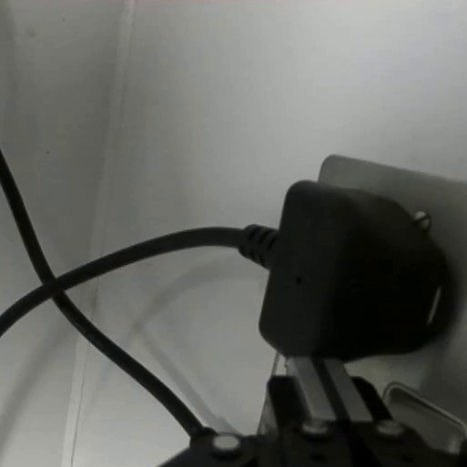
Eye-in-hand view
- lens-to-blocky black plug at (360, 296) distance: 159 mm
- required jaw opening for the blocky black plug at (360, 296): 49 mm
